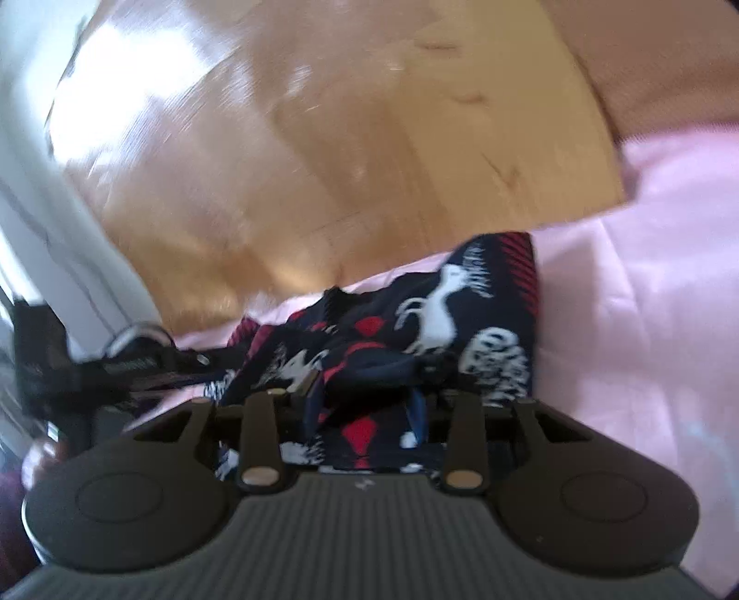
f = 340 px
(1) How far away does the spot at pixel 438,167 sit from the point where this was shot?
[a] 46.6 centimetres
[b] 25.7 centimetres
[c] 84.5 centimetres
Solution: [b]
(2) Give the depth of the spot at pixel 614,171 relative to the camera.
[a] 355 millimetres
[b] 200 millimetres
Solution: [b]
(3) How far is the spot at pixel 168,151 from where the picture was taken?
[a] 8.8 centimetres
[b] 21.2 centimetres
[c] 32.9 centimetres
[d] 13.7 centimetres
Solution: [c]
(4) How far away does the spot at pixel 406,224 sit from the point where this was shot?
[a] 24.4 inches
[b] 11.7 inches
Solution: [b]
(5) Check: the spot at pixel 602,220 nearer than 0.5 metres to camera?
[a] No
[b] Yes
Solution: [b]
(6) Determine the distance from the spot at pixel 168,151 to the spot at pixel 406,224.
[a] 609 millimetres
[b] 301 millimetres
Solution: [b]
